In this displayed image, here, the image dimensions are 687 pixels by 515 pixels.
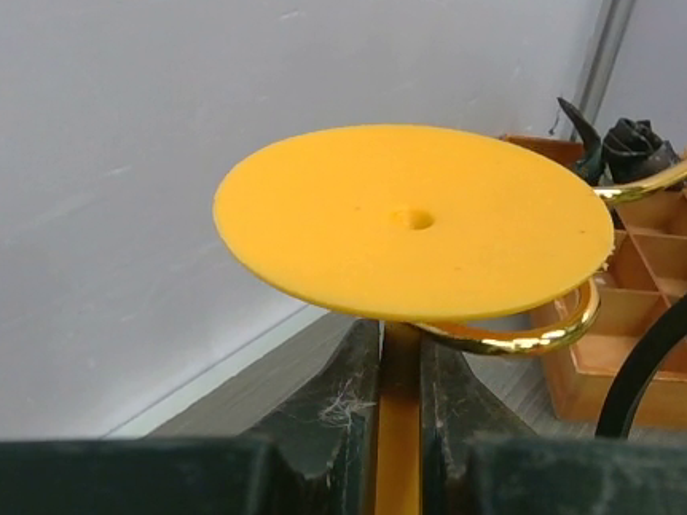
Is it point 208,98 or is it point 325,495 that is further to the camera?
point 208,98

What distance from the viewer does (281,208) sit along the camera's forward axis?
0.12 metres

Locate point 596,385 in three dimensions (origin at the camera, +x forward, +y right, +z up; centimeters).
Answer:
(38.5, 16.2, -8.2)

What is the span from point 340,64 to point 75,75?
0.583ft

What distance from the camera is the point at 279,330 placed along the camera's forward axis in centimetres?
46.2

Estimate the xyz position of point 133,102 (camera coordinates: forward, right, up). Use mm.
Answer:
(312, -101, 74)

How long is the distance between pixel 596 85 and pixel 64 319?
670 mm

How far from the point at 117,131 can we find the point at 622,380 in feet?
0.83

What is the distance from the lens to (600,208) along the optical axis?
115mm

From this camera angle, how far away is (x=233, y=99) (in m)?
0.36

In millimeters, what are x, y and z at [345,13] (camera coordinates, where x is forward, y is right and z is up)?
(394, 2, 153)

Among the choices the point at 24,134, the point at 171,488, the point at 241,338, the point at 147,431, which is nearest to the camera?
the point at 171,488

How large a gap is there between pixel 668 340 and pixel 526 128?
0.53 metres

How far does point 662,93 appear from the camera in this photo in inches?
28.25

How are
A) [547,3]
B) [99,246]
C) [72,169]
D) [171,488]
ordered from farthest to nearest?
1. [547,3]
2. [99,246]
3. [72,169]
4. [171,488]

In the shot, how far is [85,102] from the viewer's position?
0.29 m

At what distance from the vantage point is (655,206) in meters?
0.59

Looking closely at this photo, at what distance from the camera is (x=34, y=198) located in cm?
29.6

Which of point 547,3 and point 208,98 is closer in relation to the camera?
point 208,98

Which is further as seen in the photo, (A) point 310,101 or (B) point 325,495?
(A) point 310,101

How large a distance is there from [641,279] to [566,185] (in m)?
0.41

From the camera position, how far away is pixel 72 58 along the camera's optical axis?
28.0 cm

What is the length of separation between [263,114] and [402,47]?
0.441 ft
